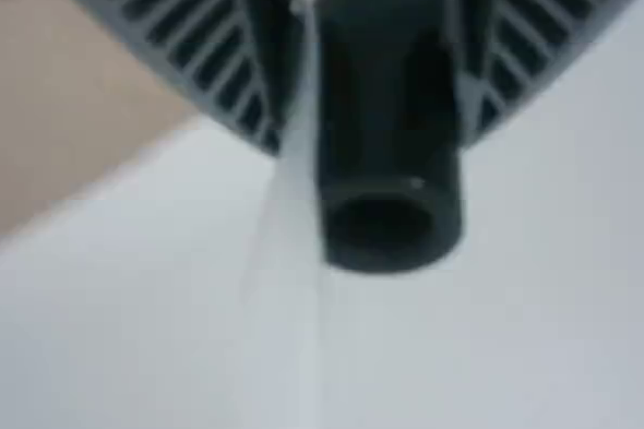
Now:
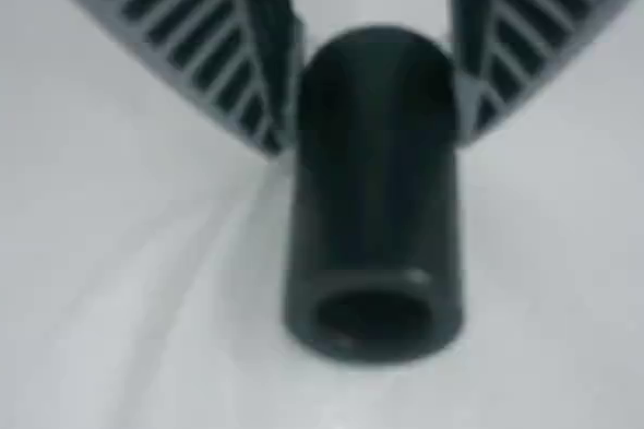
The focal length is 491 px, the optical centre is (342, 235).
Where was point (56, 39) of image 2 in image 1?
[61, 33]
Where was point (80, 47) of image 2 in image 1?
[80, 34]
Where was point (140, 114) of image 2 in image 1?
[128, 73]
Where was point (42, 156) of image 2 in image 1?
[52, 129]
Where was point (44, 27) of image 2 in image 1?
[51, 27]
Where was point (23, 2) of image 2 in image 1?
[34, 12]
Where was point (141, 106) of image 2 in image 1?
[129, 67]
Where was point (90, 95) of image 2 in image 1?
[89, 69]
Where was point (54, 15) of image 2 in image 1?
[58, 16]
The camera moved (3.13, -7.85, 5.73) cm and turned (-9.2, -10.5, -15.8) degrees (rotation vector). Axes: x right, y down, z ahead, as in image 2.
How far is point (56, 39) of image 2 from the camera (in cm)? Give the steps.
Match in image 1: (61, 33)
Lens distortion: small
Without the rotation = (61, 33) rotated by (9.2, 10.5, 15.8) degrees = (225, -106)
Shift in x = 225 − 56 = 169 px
Pixels from centre = 225 − 342 = -117 px
Depth = (focal length × move right − pixels from centre × move ahead) ÷ shift = (491 × 3.13 − (-117) × 5.73) ÷ 169 = (1536.83 − (-670.41)) ÷ 169 = 2207.24 ÷ 169 = 13.1 cm
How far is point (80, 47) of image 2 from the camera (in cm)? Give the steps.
Match in image 1: (80, 34)
Lens distortion: small
Without the rotation = (80, 34) rotated by (9.2, 10.5, 15.8) degrees = (242, -102)
Shift in x = 242 − 80 = 162 px
Pixels from centre = 242 − 342 = -100 px
Depth = (focal length × move right − pixels from centre × move ahead) ÷ shift = (491 × 3.13 − (-100) × 5.73) ÷ 162 = (1536.83 − (-573)) ÷ 162 = 2109.83 ÷ 162 = 13.0 cm
